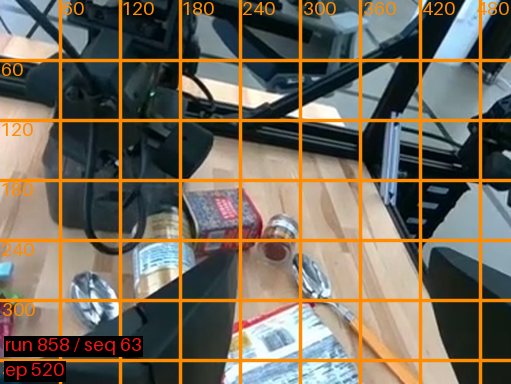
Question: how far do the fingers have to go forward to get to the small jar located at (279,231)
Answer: 375 millimeters

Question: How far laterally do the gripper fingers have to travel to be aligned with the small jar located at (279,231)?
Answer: 28 millimeters to the left

